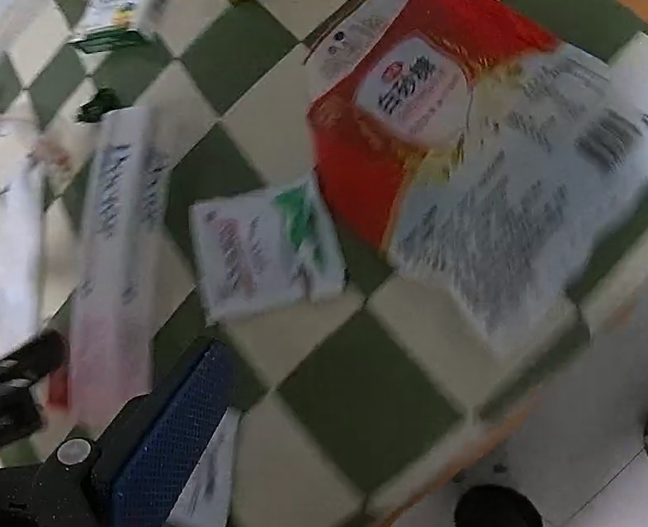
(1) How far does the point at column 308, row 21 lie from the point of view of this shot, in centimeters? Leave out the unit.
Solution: 30.3
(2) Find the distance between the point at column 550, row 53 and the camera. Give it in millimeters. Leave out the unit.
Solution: 231
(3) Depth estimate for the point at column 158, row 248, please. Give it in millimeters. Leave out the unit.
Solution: 318
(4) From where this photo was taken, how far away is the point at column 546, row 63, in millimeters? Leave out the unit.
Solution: 231
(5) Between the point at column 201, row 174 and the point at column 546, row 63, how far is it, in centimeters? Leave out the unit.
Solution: 21.4
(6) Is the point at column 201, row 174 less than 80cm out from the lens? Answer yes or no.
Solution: Yes
